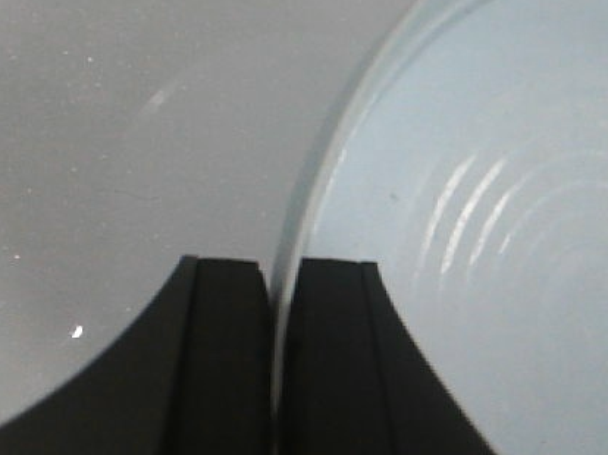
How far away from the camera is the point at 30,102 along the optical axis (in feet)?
0.614

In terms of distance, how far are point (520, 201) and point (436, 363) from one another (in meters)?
0.039

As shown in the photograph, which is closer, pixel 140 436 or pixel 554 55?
pixel 140 436

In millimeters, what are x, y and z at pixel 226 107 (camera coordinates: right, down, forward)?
(-23, -35, 208)

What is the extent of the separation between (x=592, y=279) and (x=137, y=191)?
0.388 feet

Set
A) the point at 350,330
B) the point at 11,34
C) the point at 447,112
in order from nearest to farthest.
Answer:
the point at 350,330 < the point at 447,112 < the point at 11,34

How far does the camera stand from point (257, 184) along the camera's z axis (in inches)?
8.41

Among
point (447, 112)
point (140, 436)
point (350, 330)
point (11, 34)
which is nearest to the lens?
point (140, 436)

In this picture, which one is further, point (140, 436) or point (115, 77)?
point (115, 77)

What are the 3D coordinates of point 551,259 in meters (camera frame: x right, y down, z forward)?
(0.054, 0.007, 0.163)

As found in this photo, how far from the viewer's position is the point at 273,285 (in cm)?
15.7

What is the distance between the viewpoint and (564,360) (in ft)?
0.554

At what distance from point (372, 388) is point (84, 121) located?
13.4cm

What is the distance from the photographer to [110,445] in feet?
0.233

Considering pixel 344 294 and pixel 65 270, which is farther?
pixel 65 270

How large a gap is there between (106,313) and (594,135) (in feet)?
0.435

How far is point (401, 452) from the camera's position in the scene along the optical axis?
0.077 meters

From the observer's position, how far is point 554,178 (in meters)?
0.160

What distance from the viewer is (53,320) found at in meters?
0.195

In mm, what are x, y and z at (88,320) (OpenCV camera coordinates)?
(-59, 25, 199)

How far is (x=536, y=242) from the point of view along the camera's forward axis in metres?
0.161

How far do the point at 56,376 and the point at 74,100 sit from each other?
7.4 centimetres
